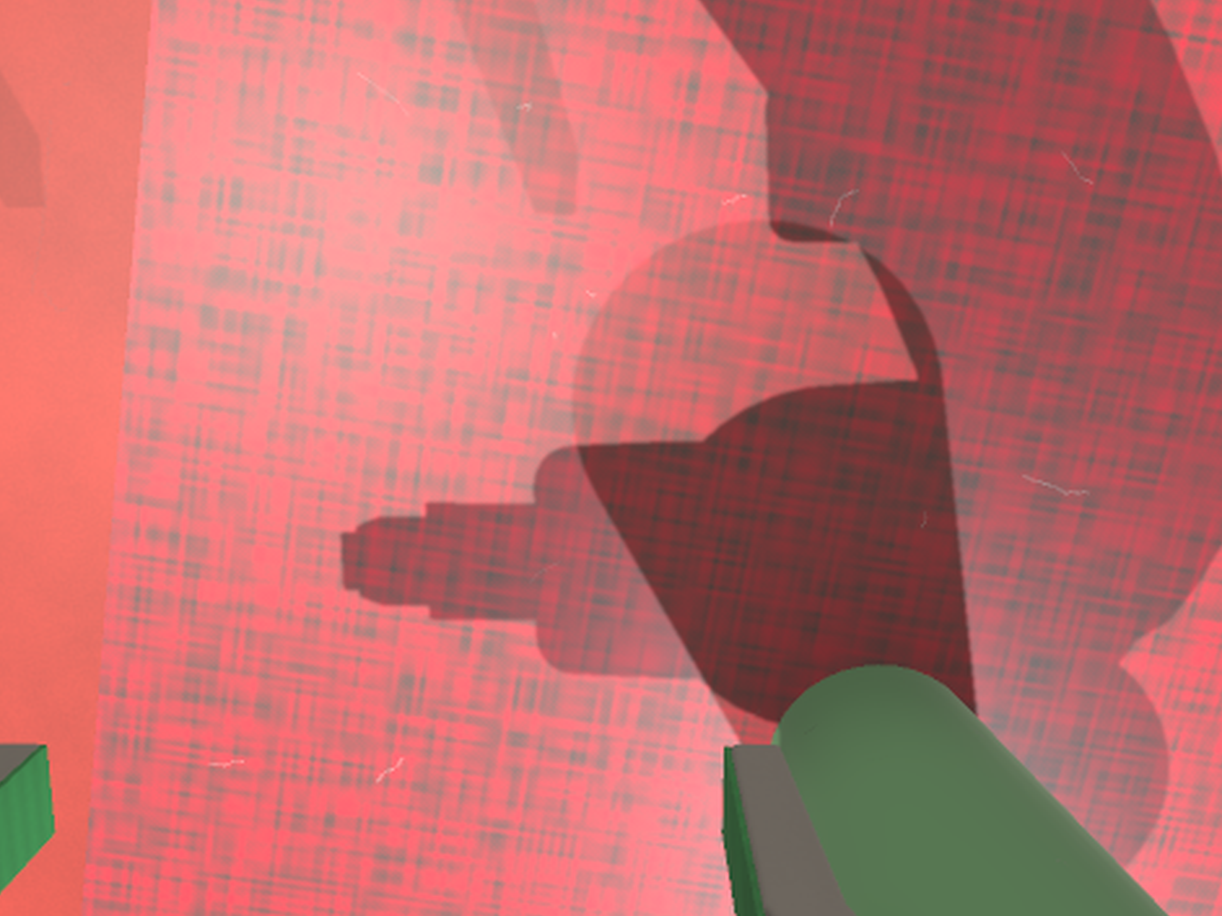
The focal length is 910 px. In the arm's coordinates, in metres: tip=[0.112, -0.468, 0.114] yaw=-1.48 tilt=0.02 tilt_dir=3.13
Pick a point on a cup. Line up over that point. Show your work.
Cup: pixel (961, 839)
Where the gripper would land: (479, 555)
Gap right in the picture ≈ 0.081 m
Gap up in the picture ≈ -0.017 m
Picture right, in the arm's axes = (cos(yaw), sin(yaw)) = (cos(-1.48), sin(-1.48)) = (0.091, -0.996)
Picture up, in the arm's axes = (-sin(yaw), cos(yaw)) = (0.996, 0.091)
Move = gap right · picture right + gap up · picture up = 0.081 · (0.091, -0.996) + (-0.017) · (0.996, 0.091) = (-0.010, -0.082) m
Target = tip + move = (0.112, -0.468) + (-0.010, -0.082) = (0.102, -0.550) m
Distance to move = √((-0.010)² + (-0.082)²) = 0.083 m
Lined up before the move (within 0.02 m)? 0.083 ≥ 0.02, so no
